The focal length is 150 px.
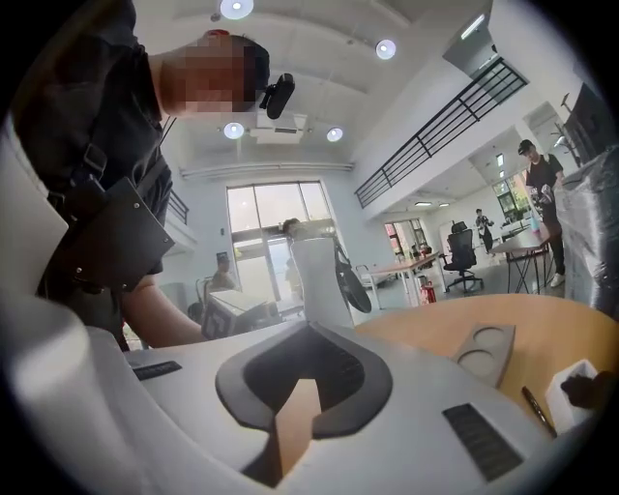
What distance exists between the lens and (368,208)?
250.75 inches

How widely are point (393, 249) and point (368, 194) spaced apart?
3.03m

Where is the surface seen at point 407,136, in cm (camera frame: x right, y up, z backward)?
(337.9, 373.9, -369.4)

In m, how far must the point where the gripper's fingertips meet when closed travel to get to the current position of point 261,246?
5.51

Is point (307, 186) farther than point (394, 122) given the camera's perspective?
Yes

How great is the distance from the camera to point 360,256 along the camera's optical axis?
605.1 cm

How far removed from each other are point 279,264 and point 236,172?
156.82 inches

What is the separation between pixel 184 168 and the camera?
13.344 feet

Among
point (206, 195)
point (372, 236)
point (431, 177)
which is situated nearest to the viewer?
point (431, 177)

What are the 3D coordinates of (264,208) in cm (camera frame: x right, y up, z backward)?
(-180.2, 154.7, -570.4)

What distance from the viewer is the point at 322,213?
653.2 cm

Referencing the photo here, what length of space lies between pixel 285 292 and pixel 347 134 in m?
7.53

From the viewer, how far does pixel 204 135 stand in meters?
3.95

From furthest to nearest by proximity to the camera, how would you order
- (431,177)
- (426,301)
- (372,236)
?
(372,236) → (431,177) → (426,301)

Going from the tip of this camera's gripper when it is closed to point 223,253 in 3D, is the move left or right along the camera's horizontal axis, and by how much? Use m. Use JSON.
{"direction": "left", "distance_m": 2.863}

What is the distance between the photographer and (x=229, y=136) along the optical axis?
3.71m

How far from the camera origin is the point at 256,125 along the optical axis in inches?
156.69

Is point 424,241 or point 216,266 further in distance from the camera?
point 424,241

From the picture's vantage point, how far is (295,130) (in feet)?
13.22

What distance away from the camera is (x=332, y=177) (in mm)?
6754

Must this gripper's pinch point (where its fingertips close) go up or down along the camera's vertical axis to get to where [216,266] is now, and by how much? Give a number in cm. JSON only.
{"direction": "down", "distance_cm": 61.6}

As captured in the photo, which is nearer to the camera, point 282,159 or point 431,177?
point 431,177

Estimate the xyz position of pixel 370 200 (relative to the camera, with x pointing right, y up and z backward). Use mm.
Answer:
(2834, 2077, -6171)

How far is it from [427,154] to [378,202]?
2.71 m

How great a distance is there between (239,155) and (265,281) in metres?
4.93

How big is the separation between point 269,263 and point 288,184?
146.18 inches

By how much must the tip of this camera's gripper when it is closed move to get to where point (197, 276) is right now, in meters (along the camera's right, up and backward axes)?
(-3.602, -0.922, -3.916)
